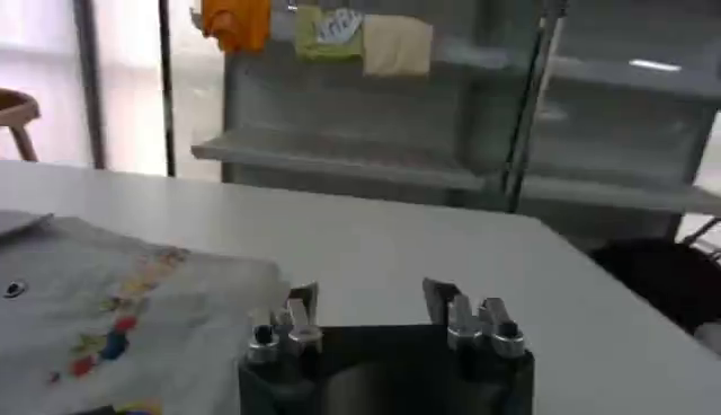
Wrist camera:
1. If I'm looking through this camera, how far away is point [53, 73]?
about 54.9 in
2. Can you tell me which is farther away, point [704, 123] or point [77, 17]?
point [77, 17]
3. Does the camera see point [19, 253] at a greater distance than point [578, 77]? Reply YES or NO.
NO
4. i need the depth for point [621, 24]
about 38.0 in
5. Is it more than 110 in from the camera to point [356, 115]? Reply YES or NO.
NO
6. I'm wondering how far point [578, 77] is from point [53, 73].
about 71.7 in
